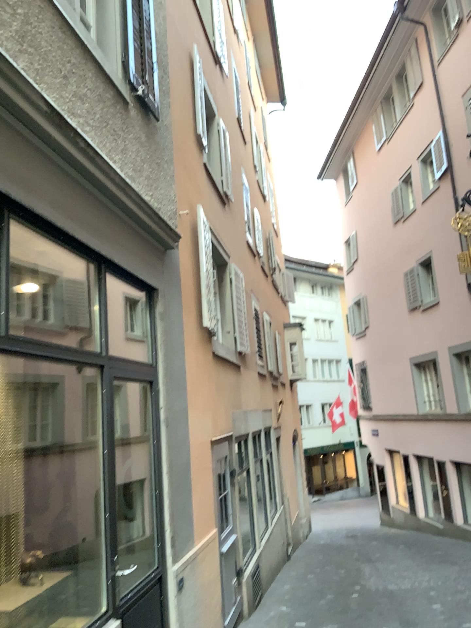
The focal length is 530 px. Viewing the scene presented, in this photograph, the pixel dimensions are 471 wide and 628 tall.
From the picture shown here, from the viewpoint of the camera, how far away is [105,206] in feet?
11.9

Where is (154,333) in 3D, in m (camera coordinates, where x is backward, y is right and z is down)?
(-4.61, -0.72, 0.19)

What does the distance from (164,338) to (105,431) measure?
152 cm

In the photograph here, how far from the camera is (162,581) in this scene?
4.07 meters

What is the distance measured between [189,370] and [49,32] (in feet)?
9.43

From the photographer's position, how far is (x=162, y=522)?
169 inches

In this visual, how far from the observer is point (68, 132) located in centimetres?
291

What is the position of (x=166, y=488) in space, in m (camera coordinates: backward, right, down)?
(-4.32, -0.57, 1.44)

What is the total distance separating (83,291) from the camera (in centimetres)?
336

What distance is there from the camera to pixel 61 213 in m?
3.01

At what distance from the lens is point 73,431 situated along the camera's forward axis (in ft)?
15.7

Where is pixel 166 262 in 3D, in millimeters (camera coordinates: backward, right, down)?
(-4723, -625, -446)

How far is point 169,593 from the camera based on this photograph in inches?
159

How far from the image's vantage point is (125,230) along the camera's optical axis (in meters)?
3.95

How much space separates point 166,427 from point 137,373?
2.71ft

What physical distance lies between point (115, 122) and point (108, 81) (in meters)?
0.30
